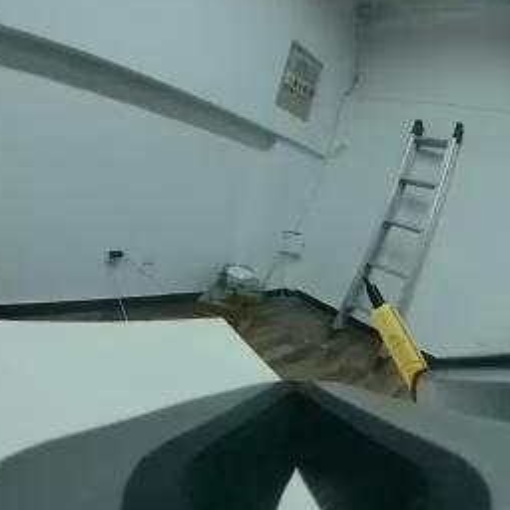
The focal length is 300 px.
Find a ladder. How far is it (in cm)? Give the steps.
Location: (419, 144)
Opposite edges: (381, 219), (429, 239)
Span in the image = √((429 − 381)² + (239 − 219)²) = 52 px
Physical span ≈ 40.3 cm
Depth = focal length × physical span / span in the image = 300 × 40.3 / 52 = 232.5 cm
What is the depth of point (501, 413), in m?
0.118
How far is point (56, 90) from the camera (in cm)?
122.0
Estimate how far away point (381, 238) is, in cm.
235.5
